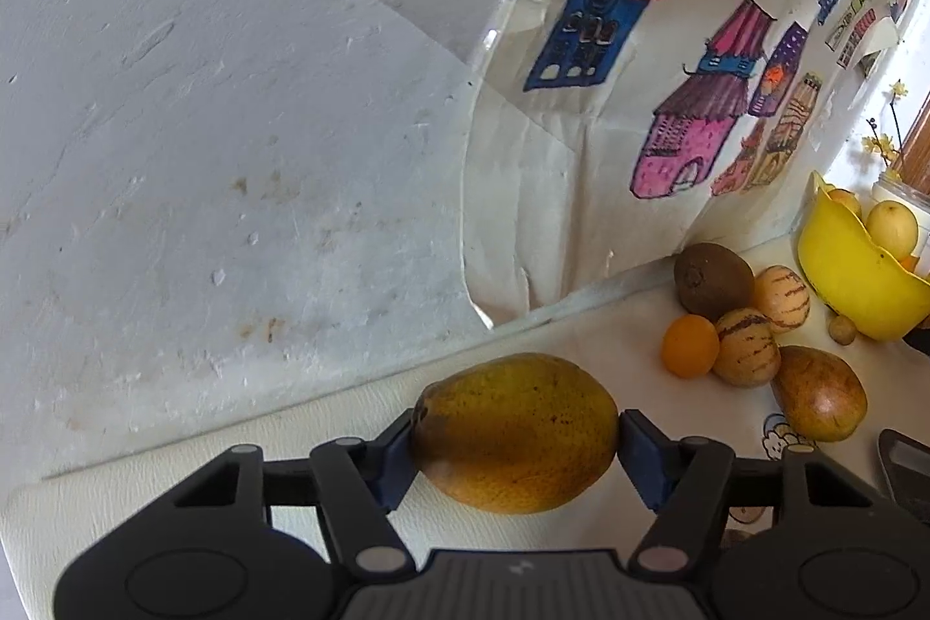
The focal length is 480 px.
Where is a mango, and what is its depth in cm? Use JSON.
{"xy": [515, 433], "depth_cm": 12.4}
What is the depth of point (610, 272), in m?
0.224
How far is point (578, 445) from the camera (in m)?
0.121
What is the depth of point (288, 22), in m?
0.078
